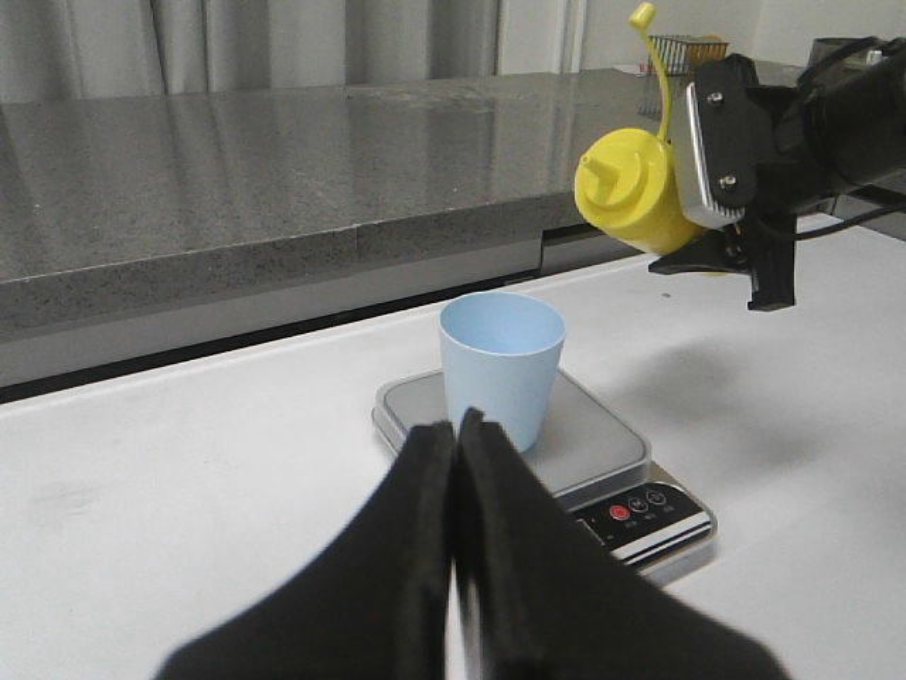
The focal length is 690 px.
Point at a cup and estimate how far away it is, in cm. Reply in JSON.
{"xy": [501, 339], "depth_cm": 44.9}
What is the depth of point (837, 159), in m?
0.355
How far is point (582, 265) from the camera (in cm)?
78.8
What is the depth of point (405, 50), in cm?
127.8
